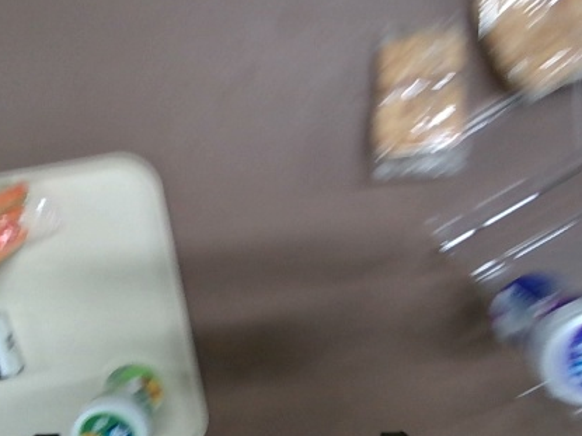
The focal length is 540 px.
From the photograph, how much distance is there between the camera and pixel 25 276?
0.442m

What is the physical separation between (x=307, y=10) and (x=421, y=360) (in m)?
0.302

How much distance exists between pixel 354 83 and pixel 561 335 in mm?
240

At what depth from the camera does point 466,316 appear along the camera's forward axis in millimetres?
461

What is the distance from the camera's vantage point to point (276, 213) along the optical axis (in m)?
0.445

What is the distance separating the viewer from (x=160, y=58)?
0.427 metres

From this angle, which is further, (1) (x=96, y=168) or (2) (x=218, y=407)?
(2) (x=218, y=407)

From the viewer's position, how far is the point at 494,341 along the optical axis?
465 mm

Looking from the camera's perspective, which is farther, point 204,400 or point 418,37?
point 204,400

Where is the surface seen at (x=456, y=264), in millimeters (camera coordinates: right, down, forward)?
(137, 39, 454)

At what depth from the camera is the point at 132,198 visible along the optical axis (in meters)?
0.437

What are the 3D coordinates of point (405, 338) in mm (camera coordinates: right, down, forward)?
(98, 104, 462)

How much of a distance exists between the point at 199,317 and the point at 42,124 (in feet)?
0.668

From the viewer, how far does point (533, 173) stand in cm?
44.7

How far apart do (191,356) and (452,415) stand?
0.235 m

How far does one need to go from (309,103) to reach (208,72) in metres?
0.083

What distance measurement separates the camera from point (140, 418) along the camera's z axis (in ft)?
1.224

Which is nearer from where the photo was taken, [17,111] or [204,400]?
[17,111]

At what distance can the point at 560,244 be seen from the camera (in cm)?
45.4

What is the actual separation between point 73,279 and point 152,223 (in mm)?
84

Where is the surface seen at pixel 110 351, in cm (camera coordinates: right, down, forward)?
(-15.7, 11.5, 45.3)
